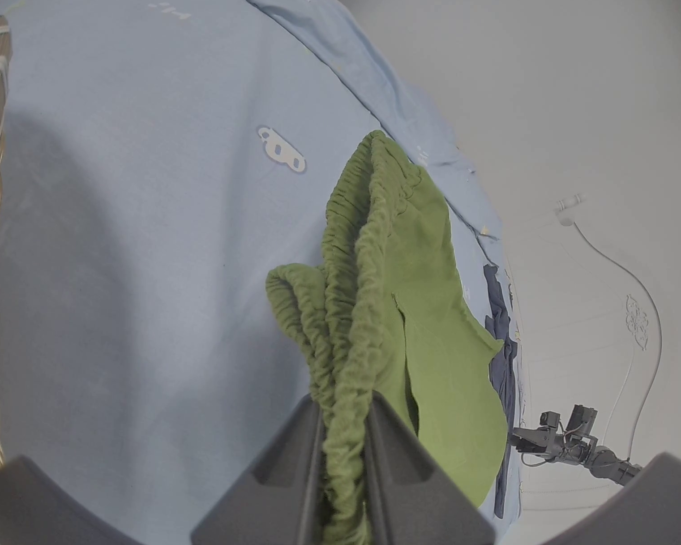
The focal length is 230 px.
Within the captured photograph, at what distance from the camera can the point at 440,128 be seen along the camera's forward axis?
547 mm

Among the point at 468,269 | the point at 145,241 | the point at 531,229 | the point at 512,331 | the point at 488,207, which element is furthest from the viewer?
the point at 531,229

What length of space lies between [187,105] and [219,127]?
0.095 feet

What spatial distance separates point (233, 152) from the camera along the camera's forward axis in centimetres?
14.2

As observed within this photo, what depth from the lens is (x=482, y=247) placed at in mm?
705

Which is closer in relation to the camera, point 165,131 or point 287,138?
point 165,131

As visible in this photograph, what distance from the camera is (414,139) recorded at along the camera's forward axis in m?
0.424

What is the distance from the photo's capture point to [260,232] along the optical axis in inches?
5.57

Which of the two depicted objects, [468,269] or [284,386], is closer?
[284,386]

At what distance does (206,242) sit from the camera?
0.115 m

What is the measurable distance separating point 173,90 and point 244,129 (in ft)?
0.206

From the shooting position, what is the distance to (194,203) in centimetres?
11.5

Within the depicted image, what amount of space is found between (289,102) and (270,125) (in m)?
0.057

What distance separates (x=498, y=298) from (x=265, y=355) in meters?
0.684

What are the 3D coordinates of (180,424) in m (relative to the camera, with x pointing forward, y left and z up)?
(0.079, 0.072, -0.068)

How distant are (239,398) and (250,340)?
0.031 meters

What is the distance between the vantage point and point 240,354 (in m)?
0.111

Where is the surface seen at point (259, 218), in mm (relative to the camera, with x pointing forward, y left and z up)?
(144, 53, 35)

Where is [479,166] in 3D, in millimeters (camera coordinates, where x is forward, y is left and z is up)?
(1378, -964, 737)

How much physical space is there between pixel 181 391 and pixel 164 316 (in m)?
0.035

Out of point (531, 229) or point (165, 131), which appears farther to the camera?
point (531, 229)

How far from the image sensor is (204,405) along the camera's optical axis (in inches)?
3.52

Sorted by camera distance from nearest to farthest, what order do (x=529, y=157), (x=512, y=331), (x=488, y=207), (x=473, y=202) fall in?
(x=473, y=202) < (x=488, y=207) < (x=512, y=331) < (x=529, y=157)
